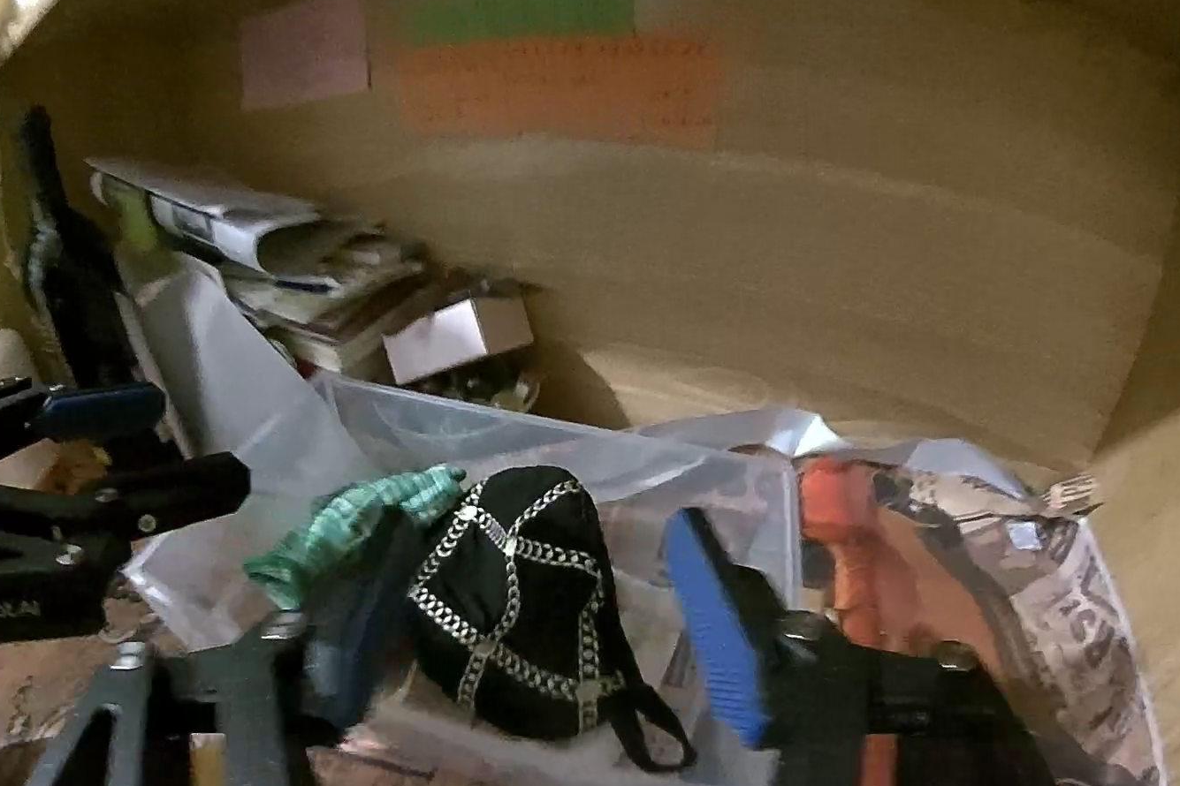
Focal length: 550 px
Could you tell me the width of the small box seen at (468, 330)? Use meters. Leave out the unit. 0.035
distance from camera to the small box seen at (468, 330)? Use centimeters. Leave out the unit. 31.8
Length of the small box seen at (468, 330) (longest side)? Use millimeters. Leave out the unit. 96
